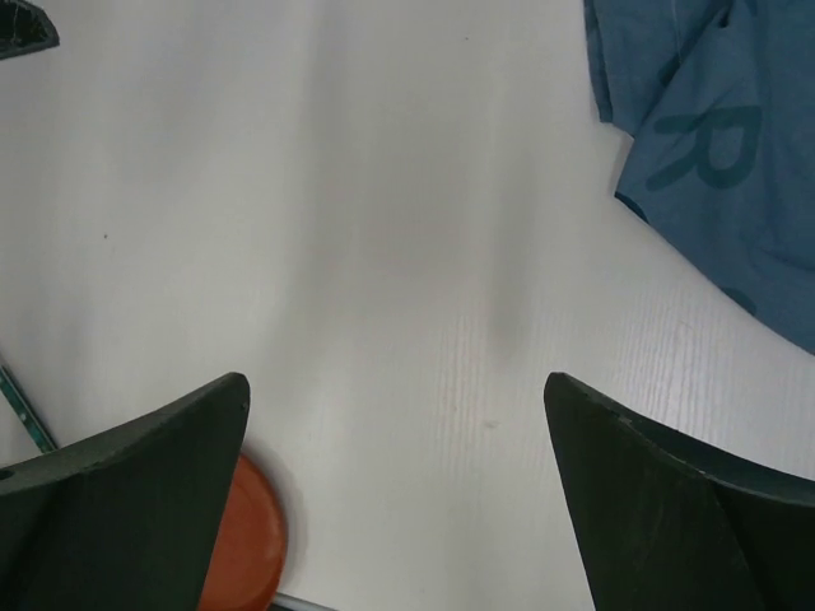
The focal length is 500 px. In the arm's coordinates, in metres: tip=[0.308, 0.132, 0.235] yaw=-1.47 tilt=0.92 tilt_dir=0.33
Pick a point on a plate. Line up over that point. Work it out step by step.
Plate: at (248, 533)
Going straight down, the gripper lands at: (488, 342)
Gap right in the image ≈ -0.203 m
Gap up in the image ≈ -0.166 m
Image right, in the arm's axes = (cos(yaw), sin(yaw)) = (cos(-1.47), sin(-1.47)) = (0.101, -0.995)
Image up, in the arm's axes = (-sin(yaw), cos(yaw)) = (0.995, 0.101)
Move = gap right × image right + gap up × image up = -0.203 × (0.101, -0.995) + (-0.166) × (0.995, 0.101) = (-0.186, 0.185) m
Target = tip + move = (0.308, 0.132) + (-0.186, 0.185) = (0.122, 0.317) m
Distance to move = √((-0.186)² + 0.185²) = 0.262 m
Lined up to begin with (within 0.02 m)? 0.262 ≥ 0.02, so no
